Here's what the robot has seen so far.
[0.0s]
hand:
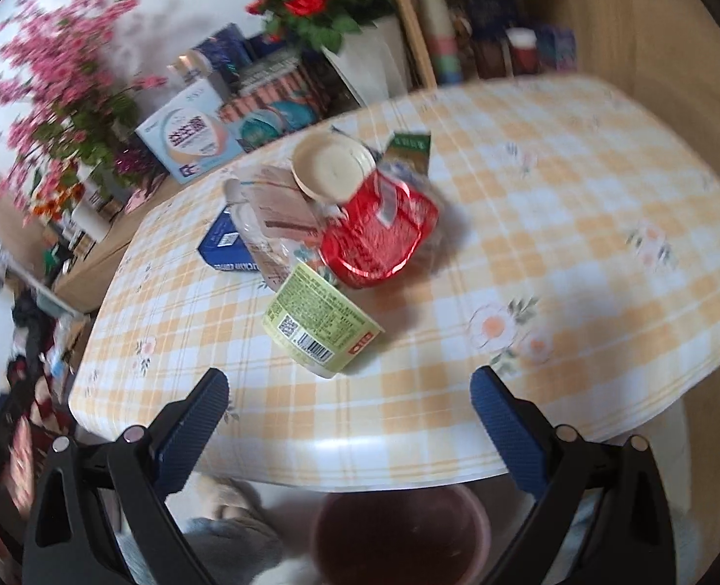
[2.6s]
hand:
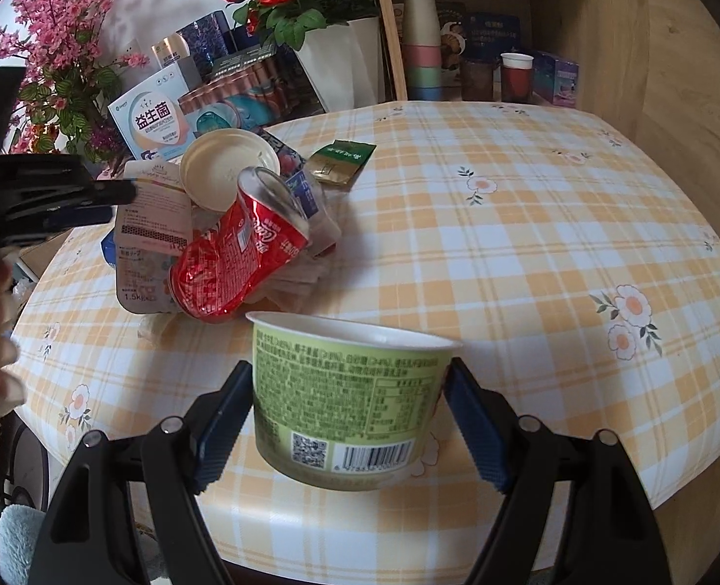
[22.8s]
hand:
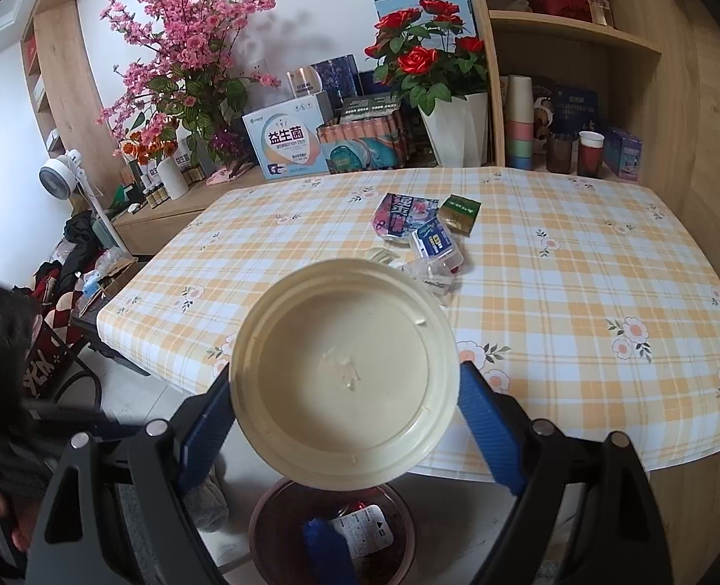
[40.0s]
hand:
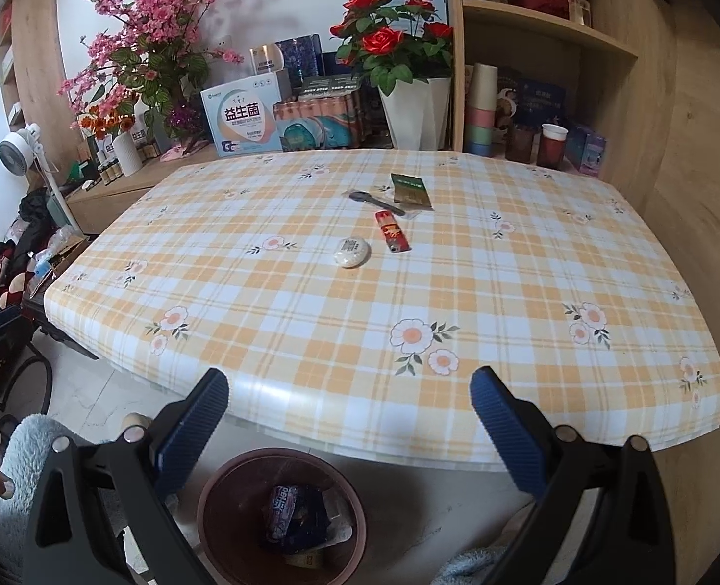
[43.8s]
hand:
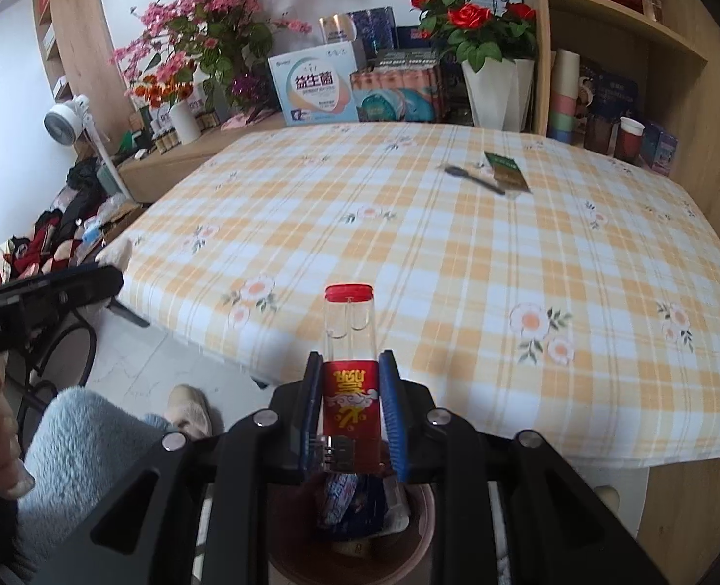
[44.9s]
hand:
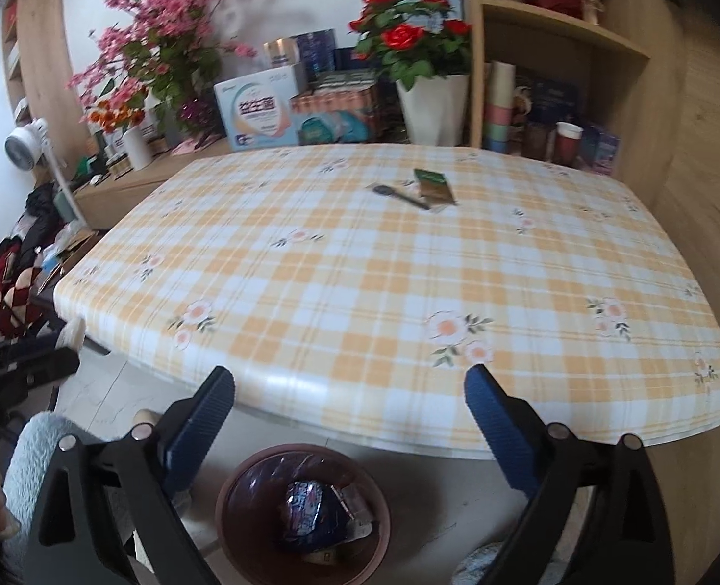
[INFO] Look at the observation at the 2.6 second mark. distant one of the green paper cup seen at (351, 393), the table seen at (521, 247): table
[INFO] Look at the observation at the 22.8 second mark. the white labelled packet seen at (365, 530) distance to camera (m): 0.471
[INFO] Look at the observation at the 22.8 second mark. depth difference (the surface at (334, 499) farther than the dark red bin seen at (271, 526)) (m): 0.144
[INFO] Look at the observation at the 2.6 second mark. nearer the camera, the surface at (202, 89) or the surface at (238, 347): surface at (238, 347)
